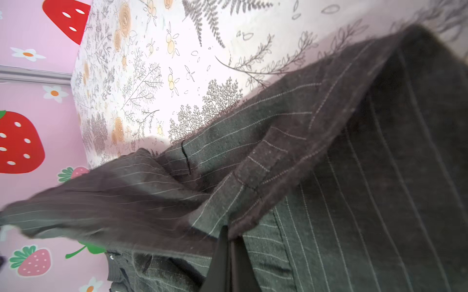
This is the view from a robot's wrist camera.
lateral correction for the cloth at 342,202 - Right.
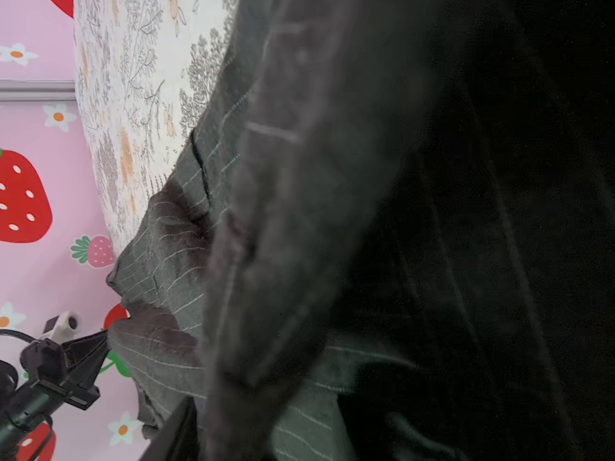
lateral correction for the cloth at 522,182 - Right.
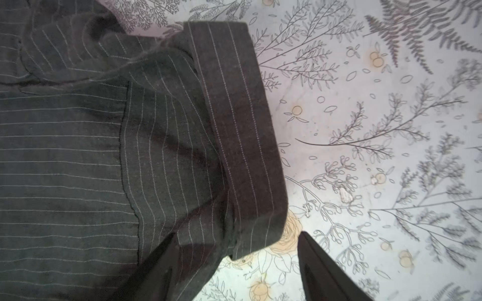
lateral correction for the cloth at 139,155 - Left.
